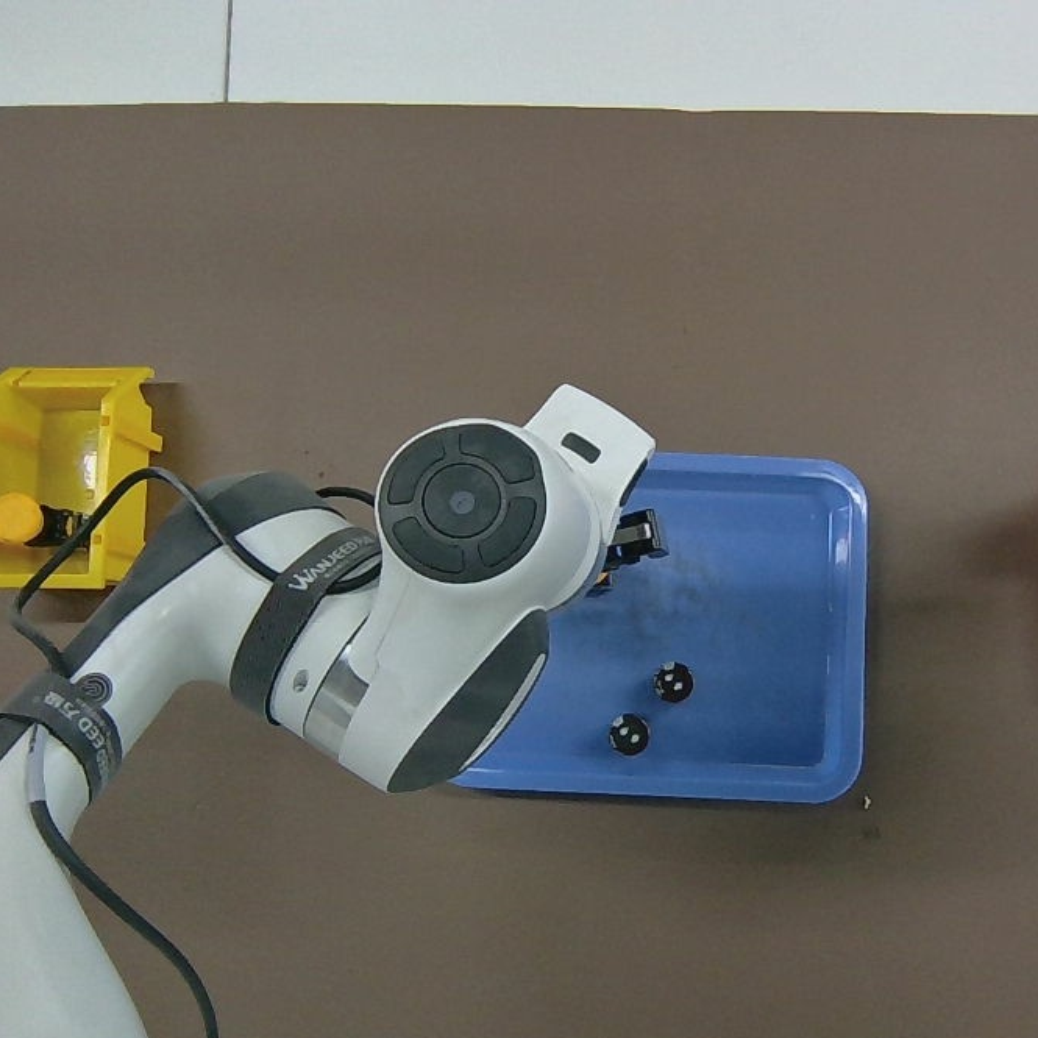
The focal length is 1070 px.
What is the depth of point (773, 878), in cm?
83.2
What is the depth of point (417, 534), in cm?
43.6
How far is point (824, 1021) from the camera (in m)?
0.816
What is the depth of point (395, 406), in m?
0.877
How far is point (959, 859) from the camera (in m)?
0.837
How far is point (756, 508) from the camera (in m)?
0.857
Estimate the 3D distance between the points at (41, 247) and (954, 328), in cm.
75.8
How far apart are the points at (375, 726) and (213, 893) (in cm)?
45.7
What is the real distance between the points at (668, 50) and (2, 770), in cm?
76.6
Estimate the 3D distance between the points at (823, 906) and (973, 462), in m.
0.373
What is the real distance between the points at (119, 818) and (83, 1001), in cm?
52.8
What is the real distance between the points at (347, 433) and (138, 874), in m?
0.378
